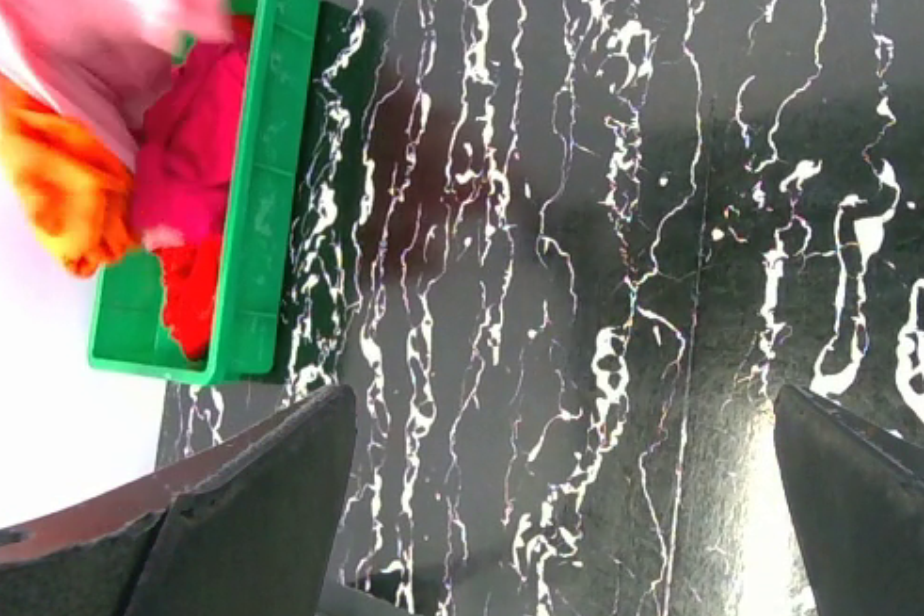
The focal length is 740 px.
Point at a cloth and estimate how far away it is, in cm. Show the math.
Pixel: (70, 183)
Edges: (26, 93), (113, 262)
Size in pixels = √((113 - 26)² + (262 - 93)²) = 190 px
Actual size ≈ 12.5 cm
Depth = focal length · actual size / size in pixels = 740 · 12.5 / 190 = 48.7 cm
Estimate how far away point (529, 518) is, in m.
0.451
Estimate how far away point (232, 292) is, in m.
0.601
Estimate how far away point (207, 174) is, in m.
0.613
